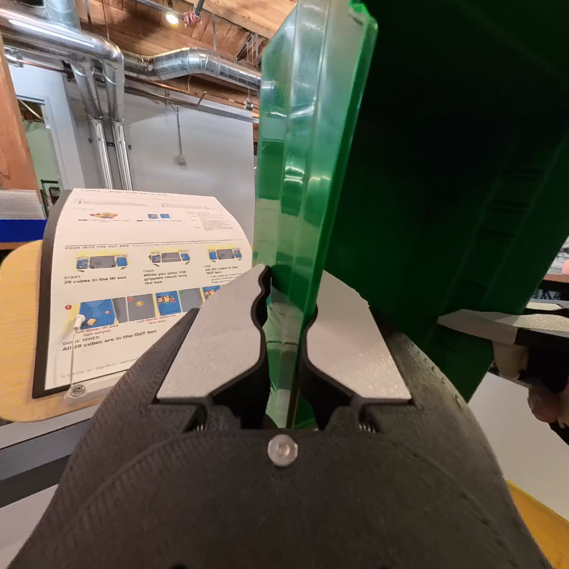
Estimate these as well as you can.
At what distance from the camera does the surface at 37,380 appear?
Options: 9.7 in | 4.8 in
9.7 in

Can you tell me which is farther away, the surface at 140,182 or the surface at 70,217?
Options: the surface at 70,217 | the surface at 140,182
the surface at 140,182

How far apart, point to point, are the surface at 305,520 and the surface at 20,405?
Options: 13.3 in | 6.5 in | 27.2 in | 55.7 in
13.3 in

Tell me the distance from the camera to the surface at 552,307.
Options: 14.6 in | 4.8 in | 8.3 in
8.3 in

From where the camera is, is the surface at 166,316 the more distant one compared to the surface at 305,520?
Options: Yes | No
Yes

